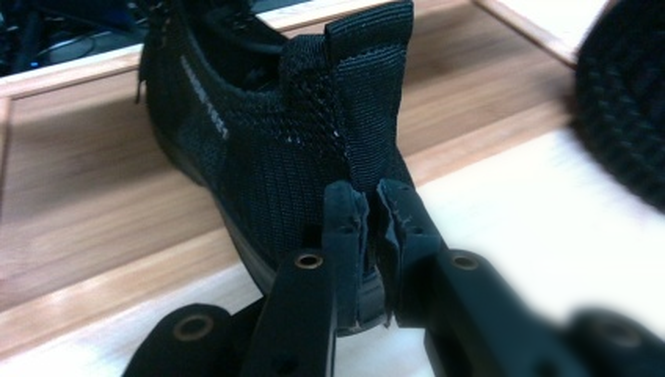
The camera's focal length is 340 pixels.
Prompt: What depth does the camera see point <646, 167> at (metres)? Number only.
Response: 0.205

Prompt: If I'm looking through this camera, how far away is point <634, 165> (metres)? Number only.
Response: 0.211

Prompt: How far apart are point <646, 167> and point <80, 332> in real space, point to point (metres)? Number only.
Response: 0.331

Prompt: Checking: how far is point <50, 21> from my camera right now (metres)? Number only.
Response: 1.498

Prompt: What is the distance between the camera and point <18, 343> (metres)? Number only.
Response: 0.162

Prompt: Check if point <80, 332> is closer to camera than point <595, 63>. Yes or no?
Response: yes

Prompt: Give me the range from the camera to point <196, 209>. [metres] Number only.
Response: 0.209

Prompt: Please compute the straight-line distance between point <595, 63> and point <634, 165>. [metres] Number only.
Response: 0.071

